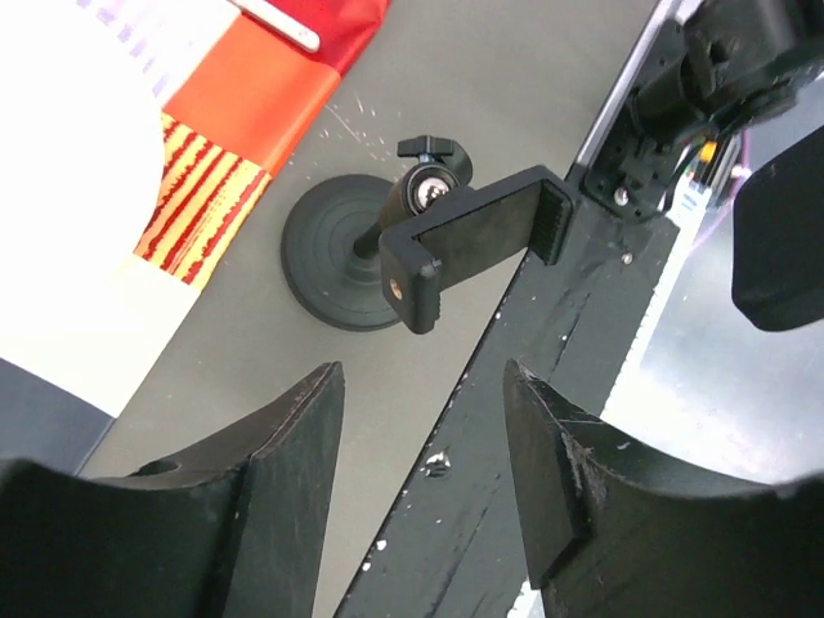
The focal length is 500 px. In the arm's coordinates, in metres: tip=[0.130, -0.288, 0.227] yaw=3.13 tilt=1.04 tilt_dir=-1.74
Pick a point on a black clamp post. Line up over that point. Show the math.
Black clamp post: pixel (470, 237)
Going straight down, the gripper lands at: (344, 380)
Error right in the picture ≈ 0.022 m
Error up in the picture ≈ 0.049 m
Picture right, in the arm's axes = (cos(yaw), sin(yaw)) = (cos(3.13), sin(3.13)) = (-1.000, 0.012)
Picture up, in the arm's axes = (-sin(yaw), cos(yaw)) = (-0.012, -1.000)
Move = error right · picture right + error up · picture up = 0.022 · (-1.000, 0.012) + 0.049 · (-0.012, -1.000) = (-0.023, -0.049) m
New position = tip + move = (0.130, -0.288) + (-0.023, -0.049) = (0.107, -0.337) m
Distance to move = √((-0.023)² + (-0.049)²) = 0.054 m
Lined up already (within 0.02 m)? 0.054 ≥ 0.02, so no
